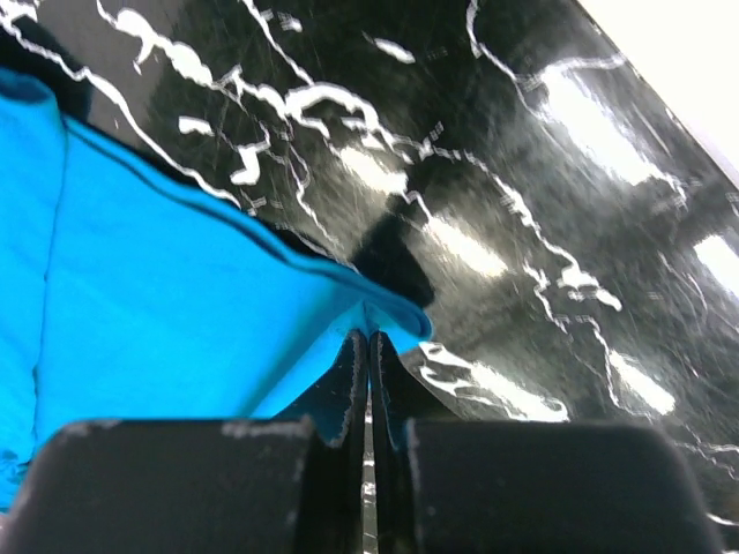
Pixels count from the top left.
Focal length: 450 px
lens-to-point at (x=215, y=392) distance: 24.4 cm
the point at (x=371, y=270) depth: 17.2 cm
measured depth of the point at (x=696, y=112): 11.5 cm
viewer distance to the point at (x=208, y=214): 16.5 cm
